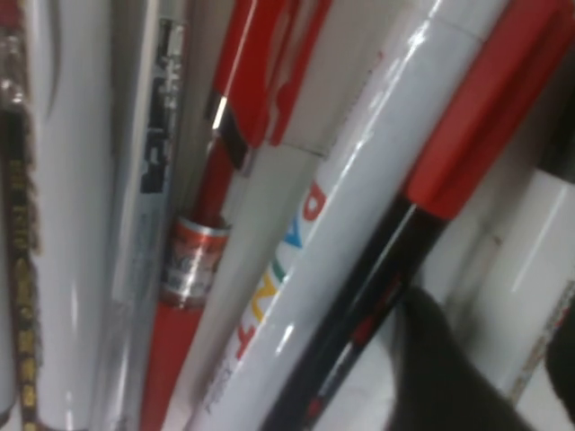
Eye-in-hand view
As the crow flies, the black-and-red pen @ <395, 243> to pixel <267, 161> is 3 centimeters.
Measured from the camera, the black-and-red pen @ <395, 243> is 10 centimeters away.
By my estimate, pixel <423, 360> is 8 centimeters from the camera.
The difference in camera distance, pixel <490, 256> minus pixel <434, 156>, is 3 centimeters.
From the viewpoint of this photo, pixel <547, 409> is 14 centimeters away.
The camera sees pixel <365, 249> at a depth of 10 centimeters.
The range from the camera to pixel <267, 161> is 11 centimeters.
The real-world distance between pixel <423, 360> and pixel <503, 251> is approximately 5 centimeters.
